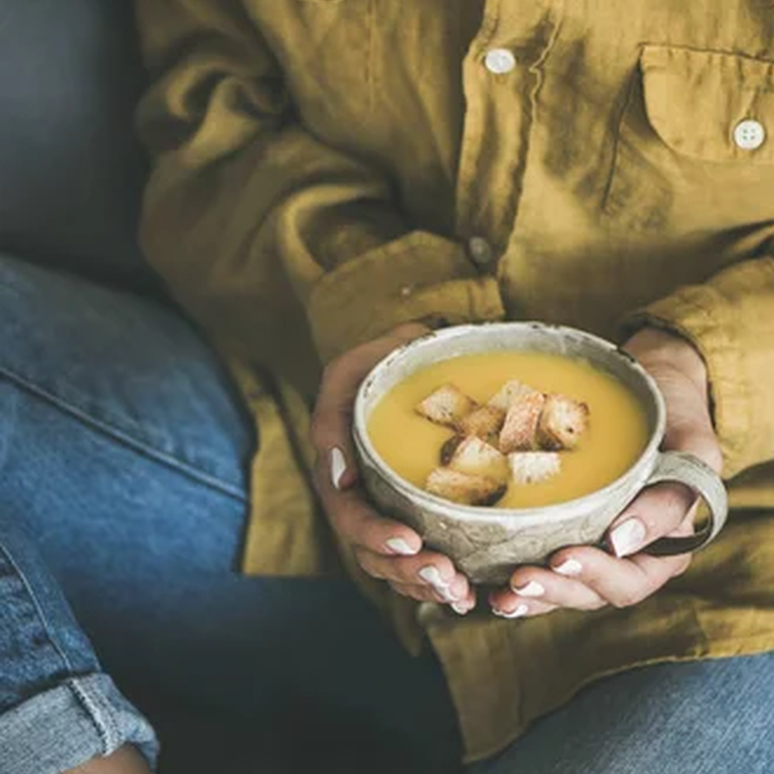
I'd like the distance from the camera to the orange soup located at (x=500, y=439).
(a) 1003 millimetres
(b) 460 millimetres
(a)
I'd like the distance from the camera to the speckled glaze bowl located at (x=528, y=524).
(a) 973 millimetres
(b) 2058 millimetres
(a)
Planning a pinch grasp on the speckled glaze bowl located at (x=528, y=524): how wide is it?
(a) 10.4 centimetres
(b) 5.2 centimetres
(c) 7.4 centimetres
(a)
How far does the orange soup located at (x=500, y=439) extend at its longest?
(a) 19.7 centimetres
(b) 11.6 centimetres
(b)
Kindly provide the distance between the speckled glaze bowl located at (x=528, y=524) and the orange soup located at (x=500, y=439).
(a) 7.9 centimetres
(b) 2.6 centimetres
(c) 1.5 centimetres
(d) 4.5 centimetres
(d)
